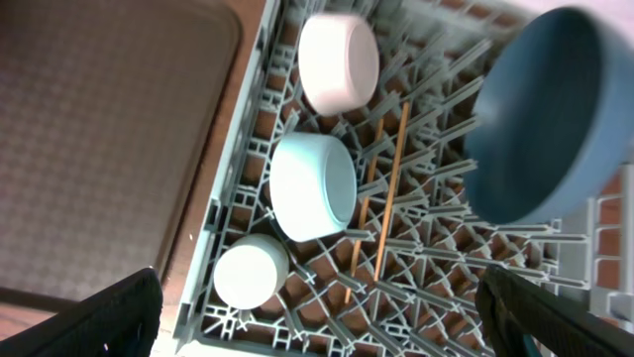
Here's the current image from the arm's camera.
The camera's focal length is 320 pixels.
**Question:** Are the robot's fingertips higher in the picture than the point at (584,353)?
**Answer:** Yes

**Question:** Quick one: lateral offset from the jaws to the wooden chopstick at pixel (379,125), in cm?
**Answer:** Right 8.5 cm

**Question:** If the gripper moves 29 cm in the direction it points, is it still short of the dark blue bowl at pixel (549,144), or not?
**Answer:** No

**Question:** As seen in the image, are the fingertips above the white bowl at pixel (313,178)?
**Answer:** No

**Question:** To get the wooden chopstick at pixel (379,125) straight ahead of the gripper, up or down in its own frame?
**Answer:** Down

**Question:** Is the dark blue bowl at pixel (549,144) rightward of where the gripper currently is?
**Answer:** Yes

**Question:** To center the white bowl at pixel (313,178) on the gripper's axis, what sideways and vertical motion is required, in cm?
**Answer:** Left 0.2 cm, down 5.4 cm

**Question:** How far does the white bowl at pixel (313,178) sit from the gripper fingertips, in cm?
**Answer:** Around 20.6 cm

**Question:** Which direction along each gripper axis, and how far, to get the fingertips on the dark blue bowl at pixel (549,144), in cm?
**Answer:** Right 23.1 cm, down 3.0 cm, forward 23.0 cm

